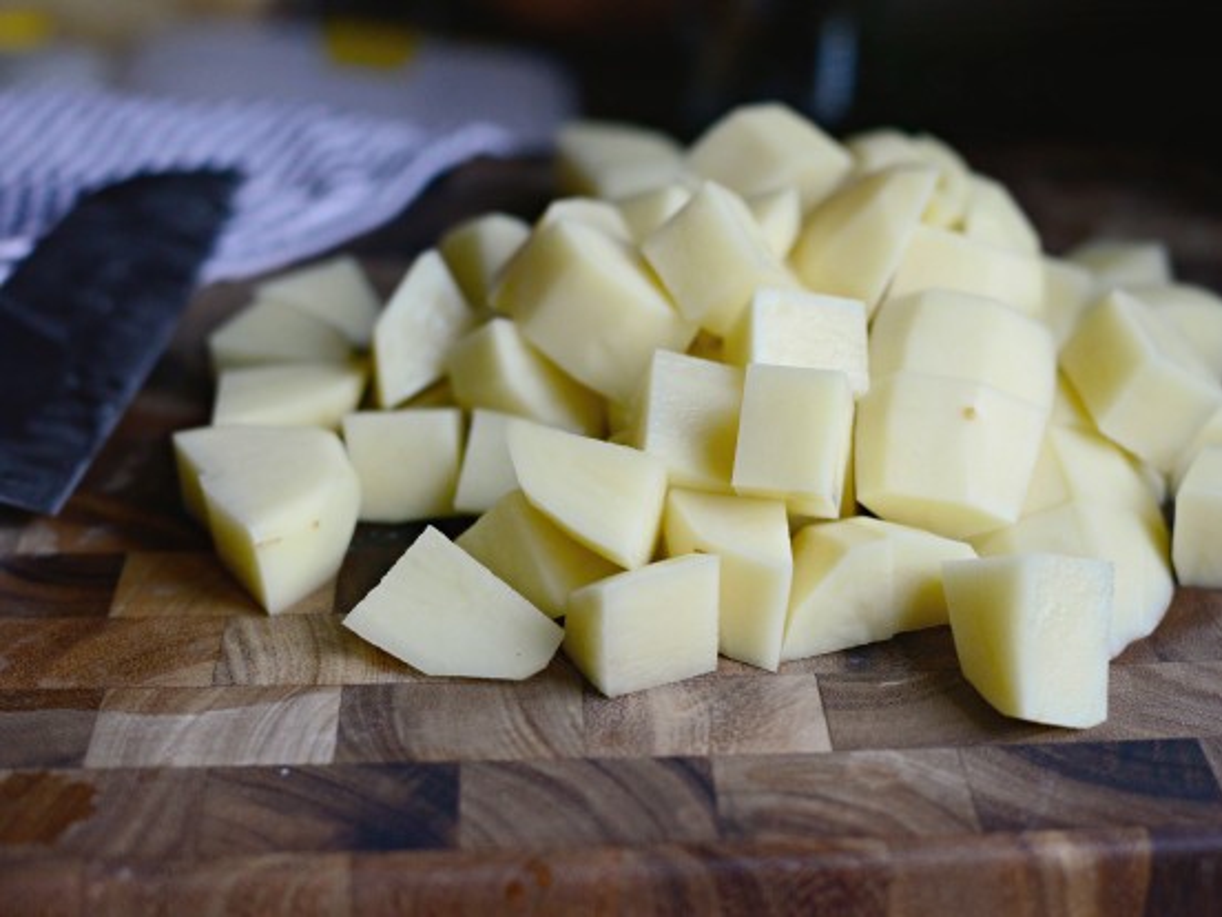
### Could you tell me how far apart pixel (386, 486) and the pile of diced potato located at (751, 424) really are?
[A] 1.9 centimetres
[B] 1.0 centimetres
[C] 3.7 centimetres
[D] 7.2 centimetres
[D]

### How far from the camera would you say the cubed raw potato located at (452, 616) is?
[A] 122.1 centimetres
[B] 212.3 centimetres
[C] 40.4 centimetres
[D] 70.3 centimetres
[C]

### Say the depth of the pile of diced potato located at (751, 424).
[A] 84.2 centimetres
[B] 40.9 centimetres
[B]

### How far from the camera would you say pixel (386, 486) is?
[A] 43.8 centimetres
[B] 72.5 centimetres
[A]

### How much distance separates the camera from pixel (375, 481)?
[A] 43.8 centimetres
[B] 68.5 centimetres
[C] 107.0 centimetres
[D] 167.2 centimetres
[A]

